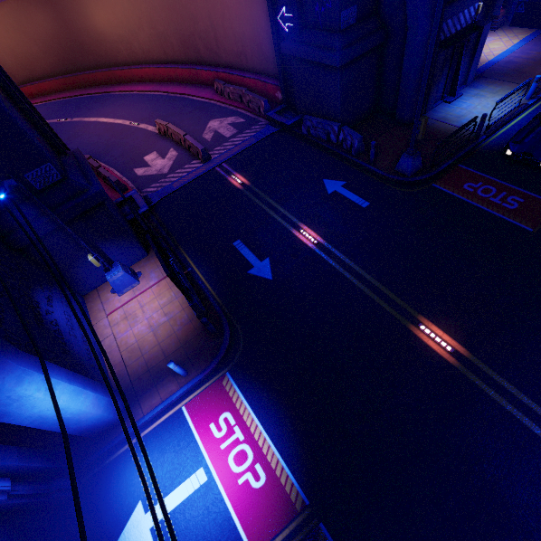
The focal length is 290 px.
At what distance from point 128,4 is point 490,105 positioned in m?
28.1

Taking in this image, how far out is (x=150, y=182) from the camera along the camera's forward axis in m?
18.1

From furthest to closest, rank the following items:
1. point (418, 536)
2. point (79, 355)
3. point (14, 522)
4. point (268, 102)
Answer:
point (268, 102) > point (79, 355) > point (14, 522) > point (418, 536)

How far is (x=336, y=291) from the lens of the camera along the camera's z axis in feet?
35.7

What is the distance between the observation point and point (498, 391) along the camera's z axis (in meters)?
8.02

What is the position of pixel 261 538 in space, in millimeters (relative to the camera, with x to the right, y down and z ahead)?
(-241, 6759, 7199)

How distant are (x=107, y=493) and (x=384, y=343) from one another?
31.4 feet

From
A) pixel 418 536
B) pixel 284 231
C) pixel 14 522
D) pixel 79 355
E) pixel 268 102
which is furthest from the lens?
pixel 268 102

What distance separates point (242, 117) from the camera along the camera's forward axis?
67.6 feet

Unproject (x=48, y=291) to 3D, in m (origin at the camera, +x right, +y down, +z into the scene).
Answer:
(-8.14, 0.79, 10.56)

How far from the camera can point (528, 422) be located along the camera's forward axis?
24.6 feet

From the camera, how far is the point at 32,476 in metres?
7.74

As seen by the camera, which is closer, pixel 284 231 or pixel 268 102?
pixel 284 231

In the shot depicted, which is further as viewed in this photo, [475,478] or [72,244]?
[72,244]

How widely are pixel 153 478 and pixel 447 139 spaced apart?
49.9ft

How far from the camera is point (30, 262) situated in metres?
10.8

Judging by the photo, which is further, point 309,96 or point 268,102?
point 268,102

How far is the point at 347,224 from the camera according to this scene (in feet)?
41.8

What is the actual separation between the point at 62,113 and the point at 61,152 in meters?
23.2

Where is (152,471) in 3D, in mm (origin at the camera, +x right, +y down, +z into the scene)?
(-1021, 1742, 2475)

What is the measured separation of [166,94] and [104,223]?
20042 mm

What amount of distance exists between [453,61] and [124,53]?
28.6 meters

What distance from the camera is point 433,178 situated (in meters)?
13.3
